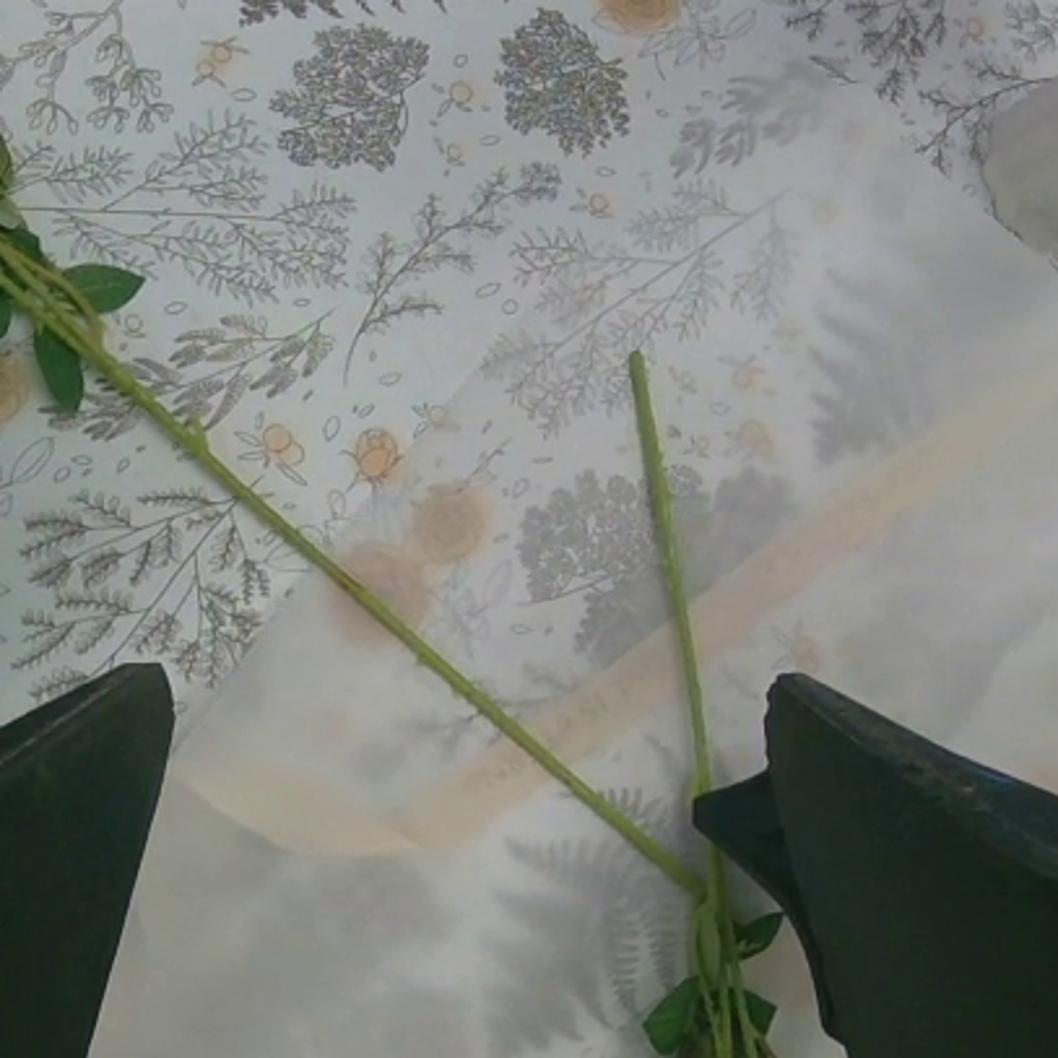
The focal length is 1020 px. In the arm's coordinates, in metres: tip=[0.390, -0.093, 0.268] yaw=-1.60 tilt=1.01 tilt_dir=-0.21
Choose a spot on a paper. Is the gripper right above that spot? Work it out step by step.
Paper: pixel (913, 586)
Where the gripper would land: (294, 681)
Offset right in the image ≈ 0.274 m
Offset up in the image ≈ 0.043 m
Image right, in the arm's axes = (cos(yaw), sin(yaw)) = (cos(-1.60), sin(-1.60)) = (-0.029, -1.000)
Image up, in the arm's axes = (-sin(yaw), cos(yaw)) = (1.000, -0.029)
Move = offset right × image right + offset up × image up = 0.274 × (-0.029, -1.000) + 0.043 × (1.000, -0.029) = (0.035, -0.275) m
Target = tip + move = (0.390, -0.093) + (0.035, -0.275) = (0.425, -0.368) m
Length of the move = √(0.035² + (-0.275)²) = 0.277 m
Lined up (within 0.02 m)? 0.277 ≥ 0.02, so no
